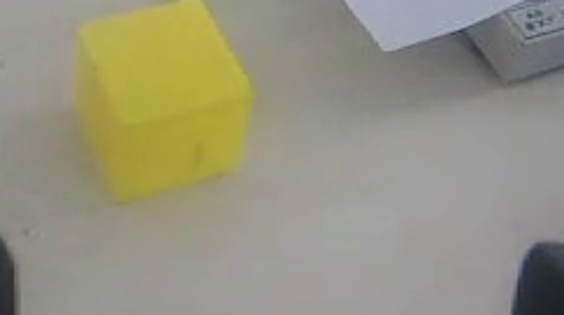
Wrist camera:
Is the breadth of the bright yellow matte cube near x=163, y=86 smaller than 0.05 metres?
no

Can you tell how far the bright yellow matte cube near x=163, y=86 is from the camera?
Roughly 48.3 centimetres.

